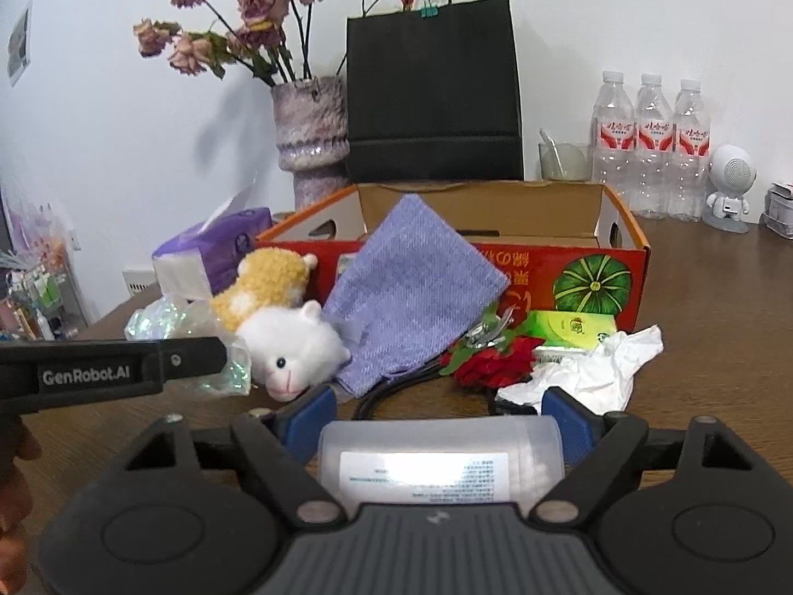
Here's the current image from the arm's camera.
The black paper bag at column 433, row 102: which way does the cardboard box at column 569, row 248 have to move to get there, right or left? left
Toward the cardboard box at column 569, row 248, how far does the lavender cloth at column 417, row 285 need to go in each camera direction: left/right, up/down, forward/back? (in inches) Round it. 4 right, 1 up, 1 back
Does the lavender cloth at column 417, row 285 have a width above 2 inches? Yes
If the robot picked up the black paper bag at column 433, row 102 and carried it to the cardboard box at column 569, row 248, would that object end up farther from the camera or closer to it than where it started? closer
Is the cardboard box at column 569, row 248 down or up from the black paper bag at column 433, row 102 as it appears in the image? down
